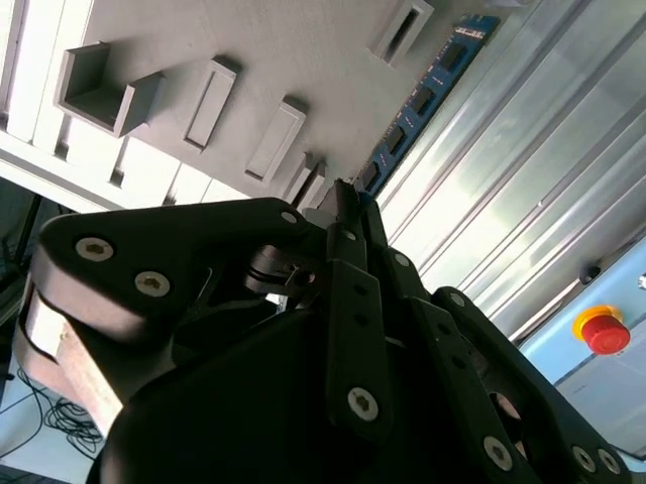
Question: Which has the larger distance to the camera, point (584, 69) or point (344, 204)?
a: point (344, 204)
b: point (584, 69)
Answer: b

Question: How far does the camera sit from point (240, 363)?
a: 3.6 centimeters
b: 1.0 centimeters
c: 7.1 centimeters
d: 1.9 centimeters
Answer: c

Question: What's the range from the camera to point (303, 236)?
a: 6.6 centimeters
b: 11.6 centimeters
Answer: b

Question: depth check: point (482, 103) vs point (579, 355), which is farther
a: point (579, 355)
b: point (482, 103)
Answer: a

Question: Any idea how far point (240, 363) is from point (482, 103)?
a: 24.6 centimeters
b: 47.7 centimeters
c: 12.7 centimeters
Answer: a

